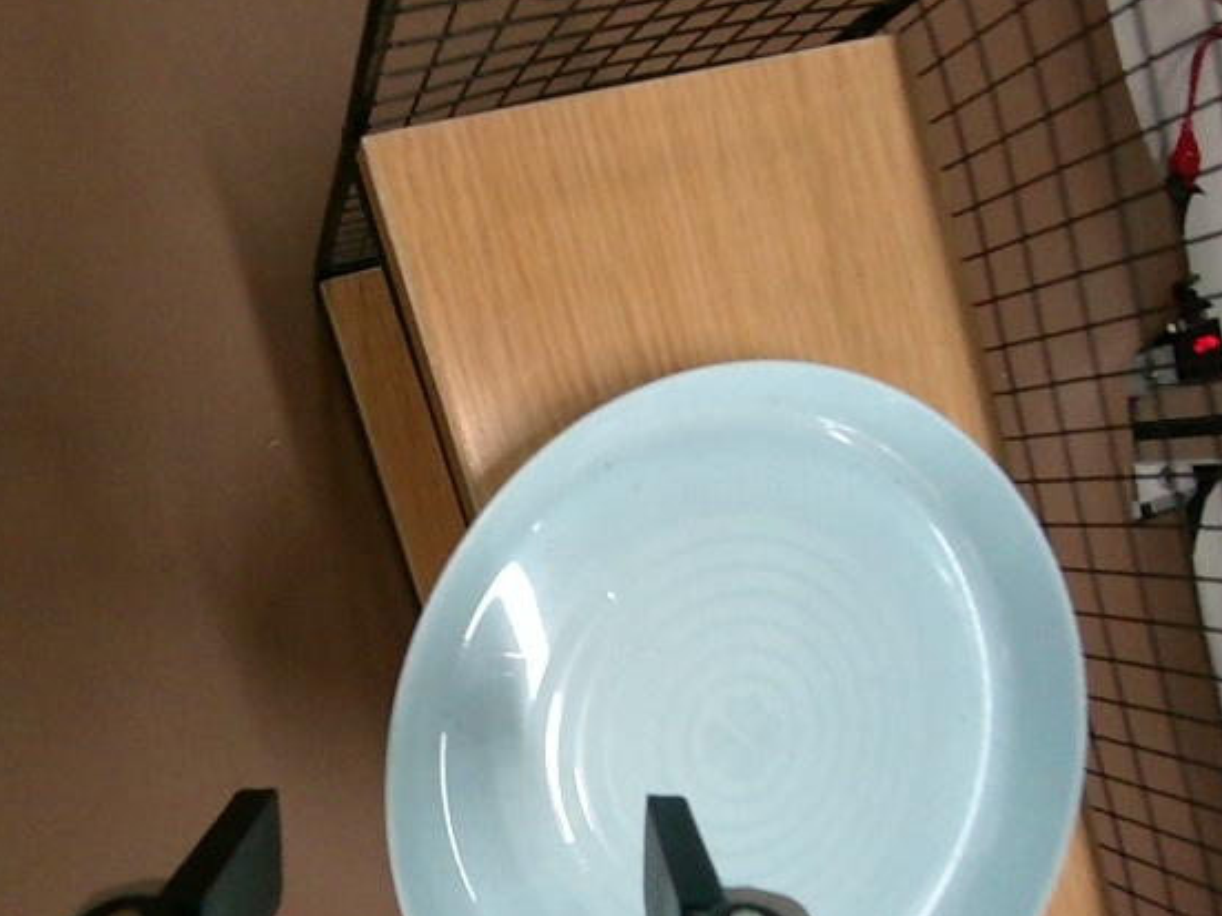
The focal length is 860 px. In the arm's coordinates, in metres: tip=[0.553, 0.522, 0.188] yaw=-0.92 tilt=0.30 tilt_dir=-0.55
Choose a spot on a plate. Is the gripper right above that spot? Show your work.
Plate: at (764, 595)
Spot straight below the gripper: (443, 797)
Offset right in the image: about 0.082 m
Offset up in the image: about 0.040 m
Image right, in the arm's axes = (cos(yaw), sin(yaw)) = (cos(-0.92), sin(-0.92)) = (0.606, -0.796)
Image up, in the arm's axes = (-sin(yaw), cos(yaw)) = (0.796, 0.606)
Move = offset right * image right + offset up * image up = 0.082 * (0.606, -0.796) + 0.040 * (0.796, 0.606) = (0.082, -0.041) m
Goal = tip + move = (0.553, 0.522) + (0.082, -0.041) = (0.635, 0.481) m
Length of the move = sqrt(0.082^2 + (-0.041)^2) = 0.092 m
Lined up (within 0.02 m)? 0.092 >= 0.02, so no
